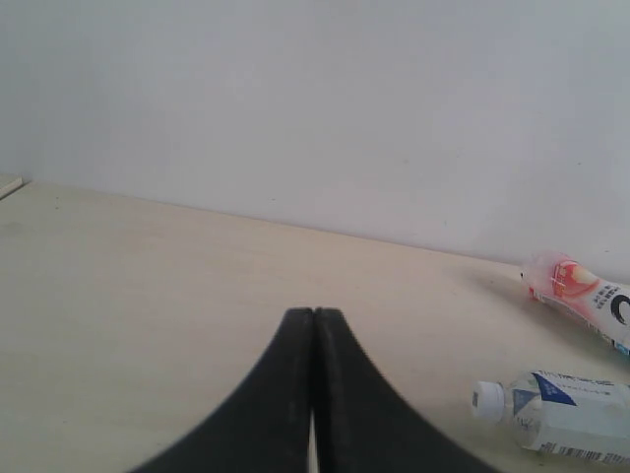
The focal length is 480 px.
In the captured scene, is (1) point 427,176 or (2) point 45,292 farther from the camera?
(1) point 427,176

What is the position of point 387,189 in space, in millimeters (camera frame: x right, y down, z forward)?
(105, -35, 683)

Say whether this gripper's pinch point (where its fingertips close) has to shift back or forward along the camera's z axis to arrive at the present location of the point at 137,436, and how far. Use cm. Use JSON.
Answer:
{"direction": "forward", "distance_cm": 22.8}

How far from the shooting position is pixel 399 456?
2.42 inches

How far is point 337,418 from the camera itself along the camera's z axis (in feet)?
0.238

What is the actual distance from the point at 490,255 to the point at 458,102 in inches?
9.64

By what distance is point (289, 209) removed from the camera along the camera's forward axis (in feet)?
2.307

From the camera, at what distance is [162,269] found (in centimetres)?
54.9

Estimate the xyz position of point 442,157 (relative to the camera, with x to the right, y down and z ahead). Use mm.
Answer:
(175, -78, 658)

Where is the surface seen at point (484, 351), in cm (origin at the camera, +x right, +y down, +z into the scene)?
(18.0, 14.3, 51.1)

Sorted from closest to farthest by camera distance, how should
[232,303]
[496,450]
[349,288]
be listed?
[496,450] → [232,303] → [349,288]

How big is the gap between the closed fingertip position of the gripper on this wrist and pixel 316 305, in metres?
0.420

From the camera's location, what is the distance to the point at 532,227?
70.6 centimetres

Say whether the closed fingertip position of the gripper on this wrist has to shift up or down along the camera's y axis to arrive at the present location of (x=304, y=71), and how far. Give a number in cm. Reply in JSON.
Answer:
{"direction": "up", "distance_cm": 21.1}

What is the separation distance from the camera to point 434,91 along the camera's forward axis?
615 millimetres

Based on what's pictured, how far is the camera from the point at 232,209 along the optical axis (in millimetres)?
706

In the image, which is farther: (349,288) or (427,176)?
(427,176)

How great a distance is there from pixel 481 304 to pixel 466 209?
15.3cm

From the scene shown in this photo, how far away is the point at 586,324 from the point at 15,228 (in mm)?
675

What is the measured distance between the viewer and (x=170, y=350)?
43.2 cm

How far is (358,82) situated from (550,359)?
386 millimetres

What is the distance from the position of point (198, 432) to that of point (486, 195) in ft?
2.204

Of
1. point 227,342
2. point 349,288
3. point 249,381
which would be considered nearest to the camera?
point 249,381

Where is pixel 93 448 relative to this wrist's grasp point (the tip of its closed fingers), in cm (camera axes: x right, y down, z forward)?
(-15.1, 12.7, 21.2)

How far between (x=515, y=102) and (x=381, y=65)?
17.8cm

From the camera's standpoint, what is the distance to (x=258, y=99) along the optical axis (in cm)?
62.6
